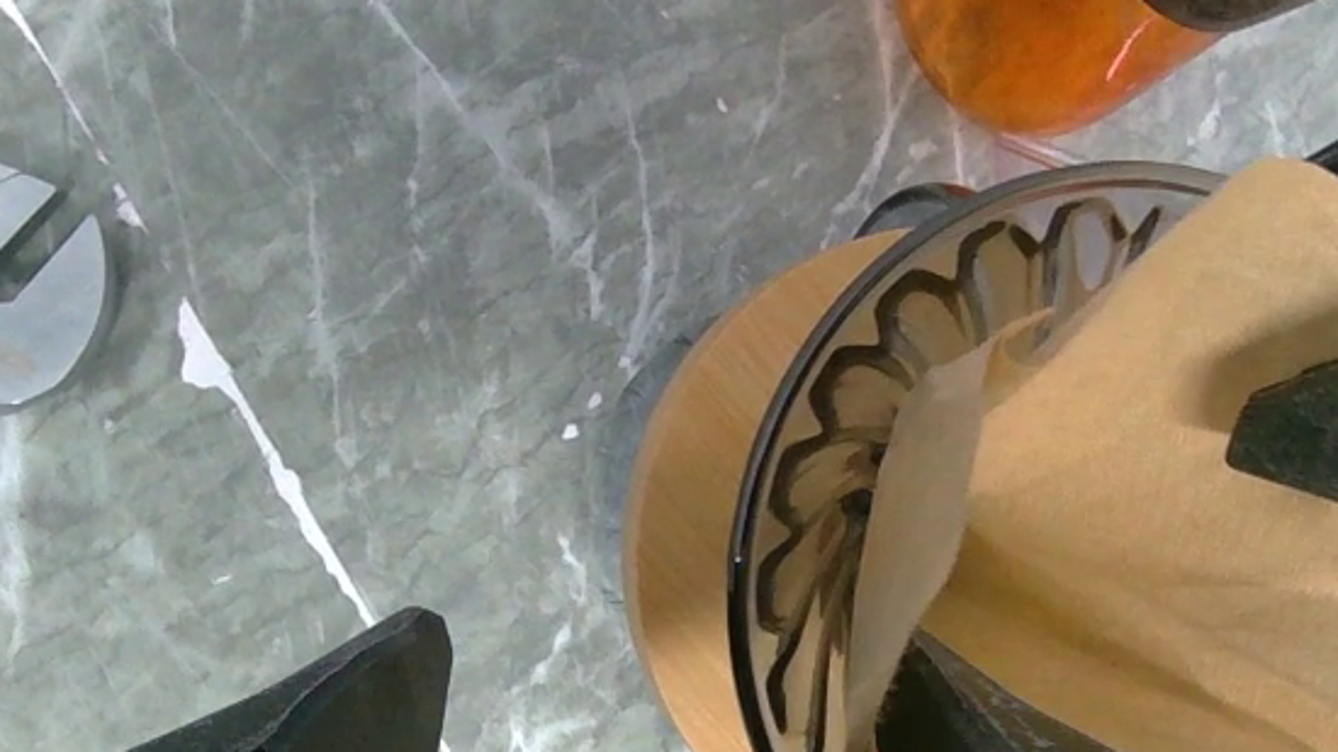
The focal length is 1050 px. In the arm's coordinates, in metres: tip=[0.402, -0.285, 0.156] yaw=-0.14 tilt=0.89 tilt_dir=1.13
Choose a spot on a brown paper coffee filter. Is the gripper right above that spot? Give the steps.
Brown paper coffee filter: at (1263, 636)
Where the gripper would land: (655, 631)
Gap right in the image ≈ 0.081 m
Gap up in the image ≈ -0.001 m
Image right, in the arm's axes = (cos(yaw), sin(yaw)) = (cos(-0.14), sin(-0.14)) = (0.990, -0.140)
Image up, in the arm's axes = (-sin(yaw), cos(yaw)) = (0.140, 0.990)
Move = gap right · image right + gap up · image up = 0.081 · (0.990, -0.140) + (-0.001) · (0.140, 0.990) = (0.080, -0.012) m
New position = tip + move = (0.402, -0.285) + (0.080, -0.012) = (0.482, -0.297) m
Length of the move = √(0.080² + (-0.012)²) = 0.081 m
Lined up (within 0.02 m)? 0.081 ≥ 0.02, so no
